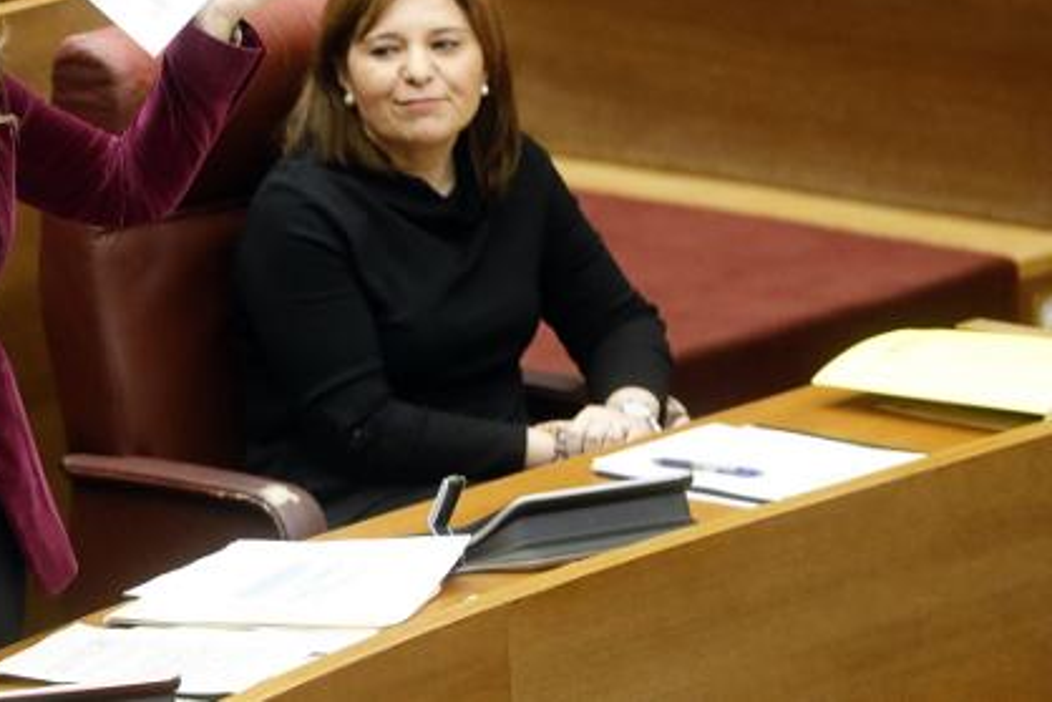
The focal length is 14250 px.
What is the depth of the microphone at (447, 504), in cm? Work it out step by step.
Edge pixels: (455, 475), (437, 535)
True span across the line of sight: about 6.5 cm
Span in pixels = sqrt((455 - 437)^2 + (535 - 475)^2) = 63 px
Depth = focal length * true span / span in pixels = 14250 * 6.5 / 63 = 1470.2 cm
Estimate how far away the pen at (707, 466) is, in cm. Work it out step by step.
Edge pixels: (654, 461), (762, 474)
True span across the line of sight: about 11.5 cm
Span in pixels = sqrt((762 - 654)^2 + (474 - 461)^2) = 109 px
Depth = focal length * true span / span in pixels = 14250 * 11.5 / 109 = 1503.4 cm
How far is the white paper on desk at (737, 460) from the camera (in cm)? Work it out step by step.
Edge pixels: (592, 468), (921, 455)
True span across the line of sight: about 34.8 cm
Span in pixels = sqrt((921 - 592)^2 + (468 - 455)^2) = 329 px
Depth = focal length * true span / span in pixels = 14250 * 34.8 / 329 = 1507.3 cm
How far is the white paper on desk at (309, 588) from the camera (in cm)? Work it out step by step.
Edge pixels: (132, 590), (445, 581)
True span across the line of sight: about 32.1 cm
Span in pixels = sqrt((445 - 132)^2 + (590 - 581)^2) = 313 px
Depth = focal length * true span / span in pixels = 14250 * 32.1 / 313 = 1461.4 cm
